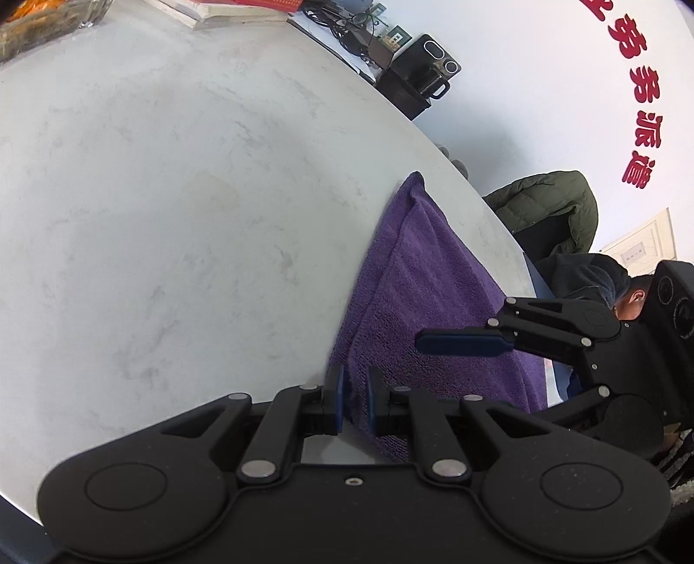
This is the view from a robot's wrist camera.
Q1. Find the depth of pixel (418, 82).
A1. Pixel (418, 82) sits about 1481 millimetres away.

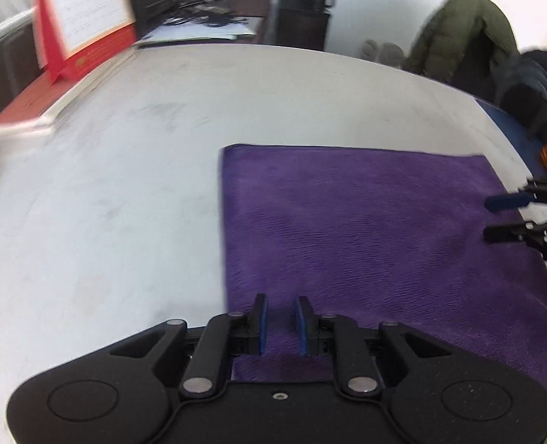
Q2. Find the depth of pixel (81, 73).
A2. Pixel (81, 73) sits about 305 millimetres away.

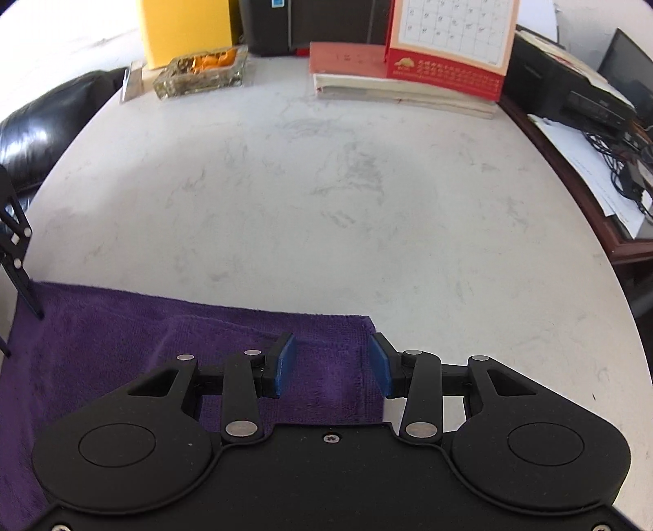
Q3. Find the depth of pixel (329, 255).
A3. Pixel (329, 255) sits about 210 millimetres away.

